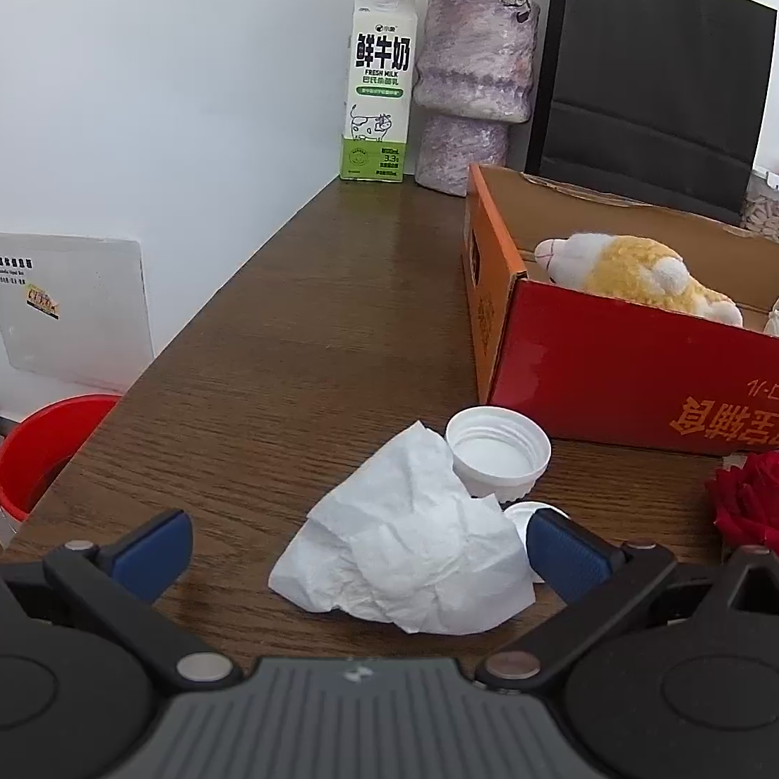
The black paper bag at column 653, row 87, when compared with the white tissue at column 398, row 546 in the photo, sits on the right.
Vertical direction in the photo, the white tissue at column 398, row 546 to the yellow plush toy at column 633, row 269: up.
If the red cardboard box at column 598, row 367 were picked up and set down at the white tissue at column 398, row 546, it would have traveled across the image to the left.
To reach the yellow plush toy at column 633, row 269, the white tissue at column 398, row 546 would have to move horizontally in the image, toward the right.
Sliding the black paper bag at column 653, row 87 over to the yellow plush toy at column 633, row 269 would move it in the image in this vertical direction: down.
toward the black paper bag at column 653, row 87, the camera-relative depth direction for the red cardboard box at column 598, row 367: farther
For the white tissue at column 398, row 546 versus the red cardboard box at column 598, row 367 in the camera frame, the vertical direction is down.
